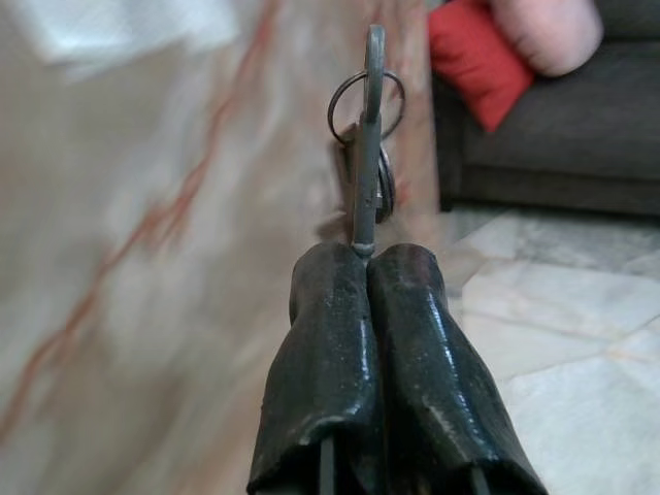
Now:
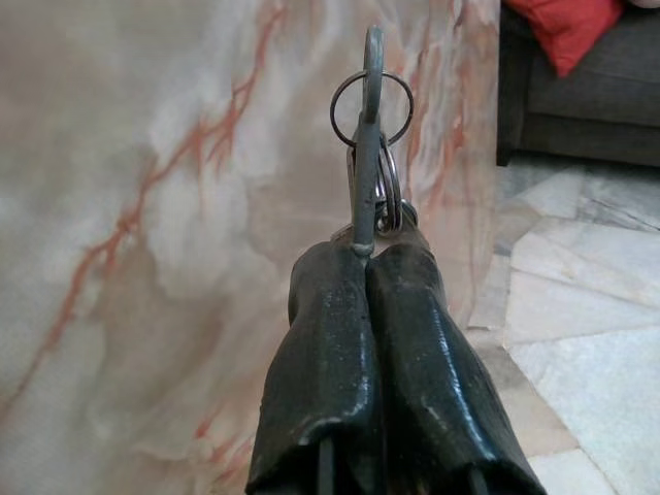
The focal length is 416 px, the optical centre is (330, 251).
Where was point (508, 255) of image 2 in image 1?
[459, 298]
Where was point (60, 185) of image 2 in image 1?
[12, 281]
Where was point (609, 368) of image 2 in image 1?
[562, 402]
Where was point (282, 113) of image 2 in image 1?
[233, 191]
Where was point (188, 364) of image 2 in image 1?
[144, 448]
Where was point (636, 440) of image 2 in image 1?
[594, 472]
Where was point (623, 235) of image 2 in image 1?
[559, 272]
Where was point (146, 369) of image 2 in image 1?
[100, 460]
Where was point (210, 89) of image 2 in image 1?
[164, 175]
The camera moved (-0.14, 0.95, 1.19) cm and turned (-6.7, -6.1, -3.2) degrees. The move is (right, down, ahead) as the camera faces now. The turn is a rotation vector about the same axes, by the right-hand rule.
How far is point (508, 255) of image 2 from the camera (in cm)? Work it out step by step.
Same point in image 1: (459, 298)
Lens distortion: small
Corrected for the turn = (459, 298) rotated by (6.7, 6.1, 3.2) degrees = (507, 259)
Disparity in y = 259 − 255 = 4 px, too small to triangulate
Depth ≈ 109.2 cm
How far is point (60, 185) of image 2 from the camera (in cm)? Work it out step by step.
Same point in image 1: (12, 281)
Lens distortion: small
Corrected for the turn = (12, 281) rotated by (6.7, 6.1, 3.2) degrees = (77, 216)
Disparity in y = 216 − 185 = 31 px
Pixels from centre = 216 − 251 = -35 px
Depth = (focal length × move down − pixels from centre × move ahead) ÷ disparity = (416 × 0.95 − (-35) × 1.19) ÷ 31 = (395.2 − (-41.65)) ÷ 31 = 436.85 ÷ 31 = 14.1 cm
